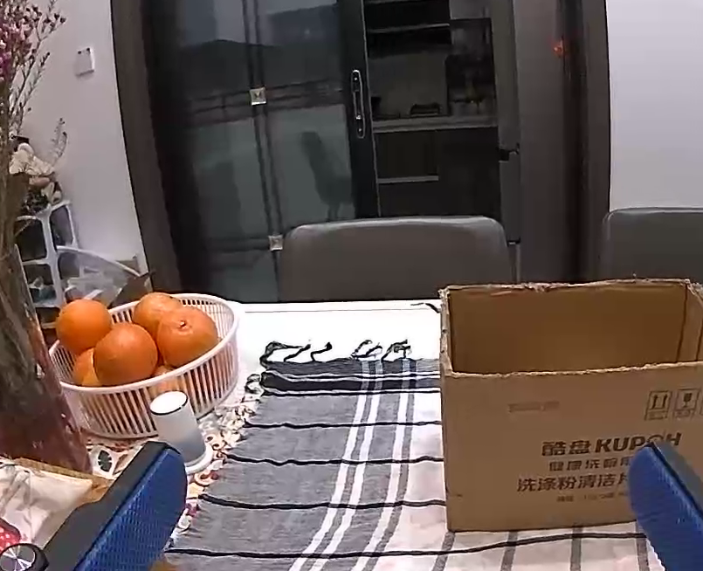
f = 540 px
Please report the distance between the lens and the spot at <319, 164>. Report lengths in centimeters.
approximately 173.1 centimeters

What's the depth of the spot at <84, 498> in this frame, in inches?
approximately 11.7 inches

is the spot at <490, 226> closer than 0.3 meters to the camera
no

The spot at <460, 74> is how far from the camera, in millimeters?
approximately 3515 millimeters

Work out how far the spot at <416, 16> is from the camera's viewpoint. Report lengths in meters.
approximately 3.282 meters

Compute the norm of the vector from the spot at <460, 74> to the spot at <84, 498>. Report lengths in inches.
approximately 146.4 inches

